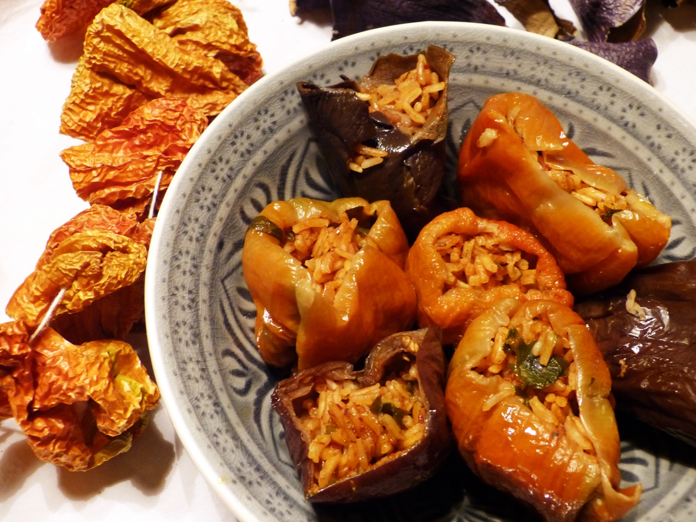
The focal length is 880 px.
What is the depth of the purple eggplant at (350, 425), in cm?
30.1
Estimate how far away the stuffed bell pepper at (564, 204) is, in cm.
34.1
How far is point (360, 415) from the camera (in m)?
0.278
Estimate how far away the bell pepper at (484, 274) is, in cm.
32.8
